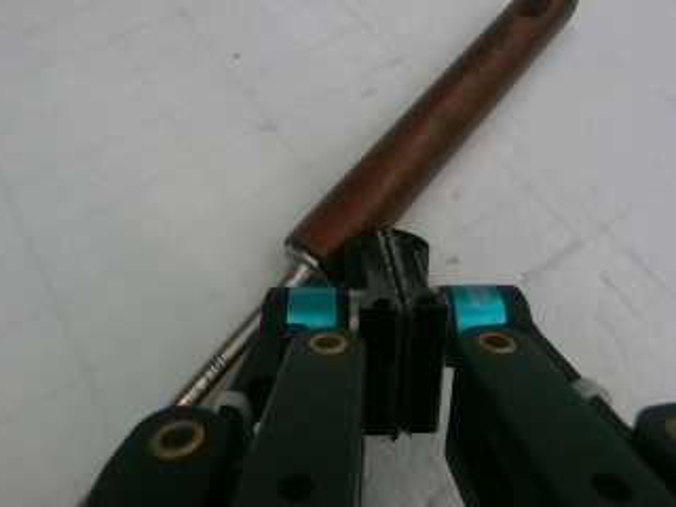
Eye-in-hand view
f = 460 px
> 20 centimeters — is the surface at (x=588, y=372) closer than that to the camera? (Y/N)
Y
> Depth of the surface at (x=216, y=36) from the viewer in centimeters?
14.8 centimeters
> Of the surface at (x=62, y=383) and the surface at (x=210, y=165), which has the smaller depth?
the surface at (x=62, y=383)
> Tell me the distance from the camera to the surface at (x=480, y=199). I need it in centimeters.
12.3 centimeters
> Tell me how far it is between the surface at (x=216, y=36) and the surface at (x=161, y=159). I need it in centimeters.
5.0 centimeters
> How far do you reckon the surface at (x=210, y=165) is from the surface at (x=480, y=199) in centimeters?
7.4 centimeters
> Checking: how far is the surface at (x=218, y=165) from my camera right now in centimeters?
12.6 centimeters
